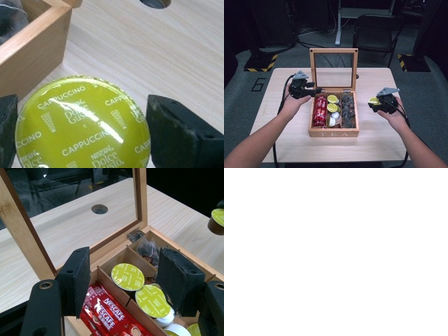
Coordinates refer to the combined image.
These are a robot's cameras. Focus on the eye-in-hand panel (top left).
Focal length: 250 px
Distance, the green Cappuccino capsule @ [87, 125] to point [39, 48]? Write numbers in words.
thirteen centimetres
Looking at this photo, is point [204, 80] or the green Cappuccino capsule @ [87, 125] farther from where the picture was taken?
point [204, 80]
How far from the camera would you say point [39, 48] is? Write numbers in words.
twenty centimetres
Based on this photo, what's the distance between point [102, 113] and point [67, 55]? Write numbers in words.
twenty centimetres
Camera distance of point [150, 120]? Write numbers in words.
ten centimetres
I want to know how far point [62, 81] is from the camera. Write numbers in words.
nine centimetres
